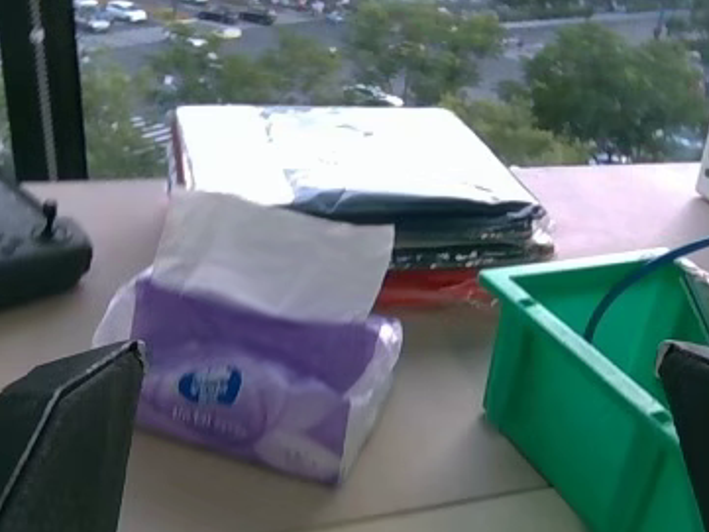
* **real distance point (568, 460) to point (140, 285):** 0.195 metres
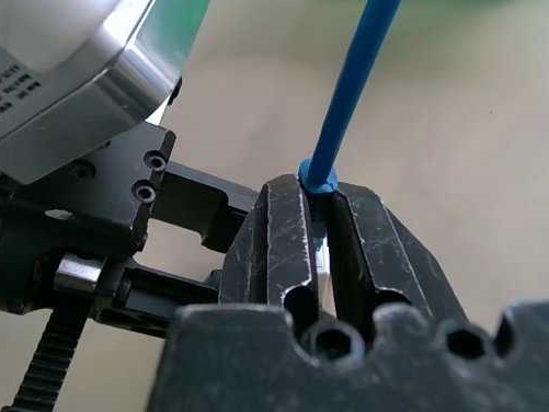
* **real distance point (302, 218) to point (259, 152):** 0.098 metres
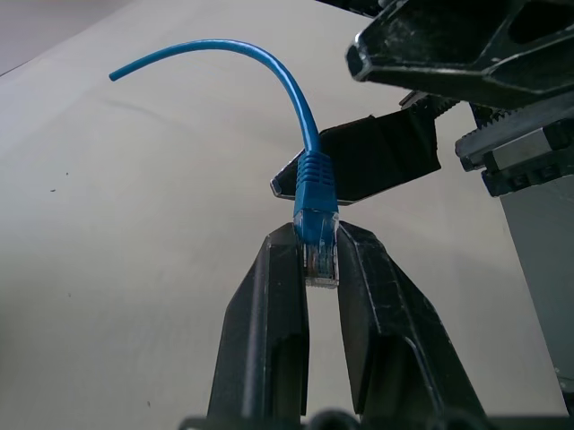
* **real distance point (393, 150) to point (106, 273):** 0.142 metres
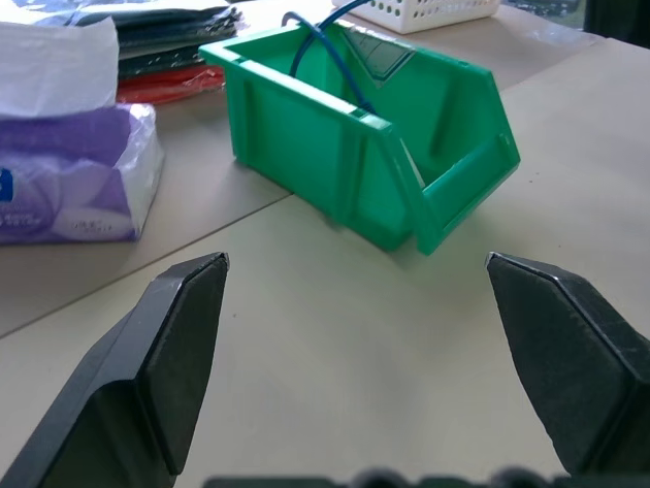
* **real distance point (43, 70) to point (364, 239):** 0.178 metres
